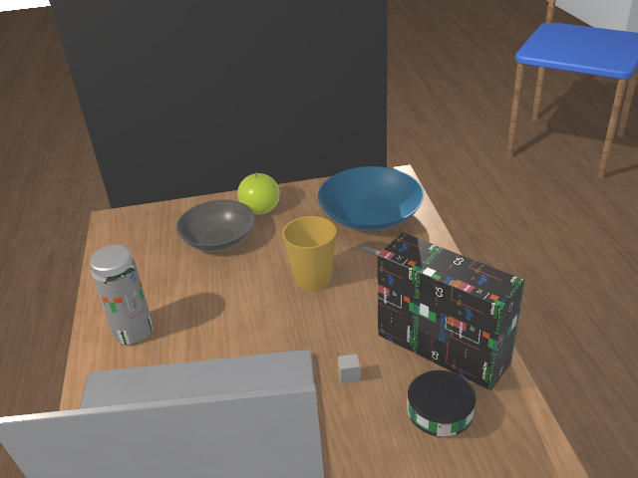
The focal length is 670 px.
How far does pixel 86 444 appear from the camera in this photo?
26.79 inches

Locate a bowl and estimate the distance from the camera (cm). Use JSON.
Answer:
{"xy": [371, 197], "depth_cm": 126.0}

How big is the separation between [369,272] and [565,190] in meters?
1.844

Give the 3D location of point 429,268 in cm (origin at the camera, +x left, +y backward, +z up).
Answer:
(-14.1, -86.1, -3.8)

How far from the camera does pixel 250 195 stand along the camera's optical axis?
3.939ft

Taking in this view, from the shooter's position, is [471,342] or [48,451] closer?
[48,451]

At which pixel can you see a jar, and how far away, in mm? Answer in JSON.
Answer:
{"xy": [121, 294], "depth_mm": 934}

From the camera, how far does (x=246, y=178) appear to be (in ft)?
4.004

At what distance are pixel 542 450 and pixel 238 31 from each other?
97.1cm

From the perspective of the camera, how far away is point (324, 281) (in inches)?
41.77

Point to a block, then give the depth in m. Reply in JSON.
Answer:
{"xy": [349, 368], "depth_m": 0.898}

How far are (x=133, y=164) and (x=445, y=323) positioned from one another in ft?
2.913

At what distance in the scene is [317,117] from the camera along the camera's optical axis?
4.937 feet

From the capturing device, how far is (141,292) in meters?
0.964

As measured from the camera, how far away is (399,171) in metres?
1.250

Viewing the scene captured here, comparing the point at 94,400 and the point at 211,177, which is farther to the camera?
the point at 211,177

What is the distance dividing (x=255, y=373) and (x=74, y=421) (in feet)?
1.015

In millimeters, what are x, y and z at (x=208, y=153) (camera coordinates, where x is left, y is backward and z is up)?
(247, -1511, 191)

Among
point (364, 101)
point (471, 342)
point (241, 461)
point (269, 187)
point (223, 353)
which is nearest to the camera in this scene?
point (241, 461)

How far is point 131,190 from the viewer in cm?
153.0
